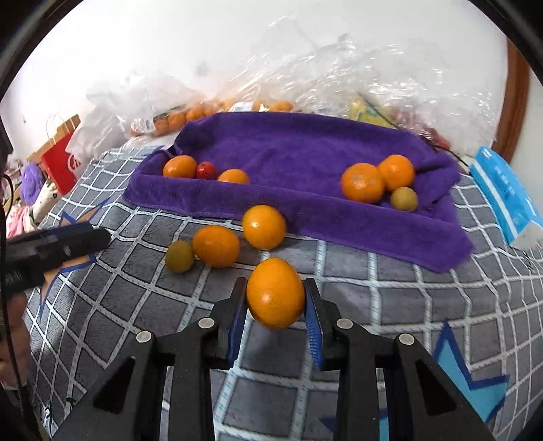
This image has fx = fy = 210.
Say which is nearer to the lens: the purple towel at (288, 153) or the grey checked blanket at (390, 312).

grey checked blanket

distance from camera to point (166, 290) (centimeters)? Leave out the unit.

14

When you look at this photo, can you tell me which of the two, the small green-yellow fruit at (179, 256) or the small red fruit at (207, 170), is positioned farther away from the camera that took it?

small red fruit

The small yellow fruit at (404, 199) is how far from the camera (centimeters)? Leave out the unit.

17

Give the depth of the orange at (275, 293) relative to the camera. (Unit: centimeters) Leave out the unit.

10

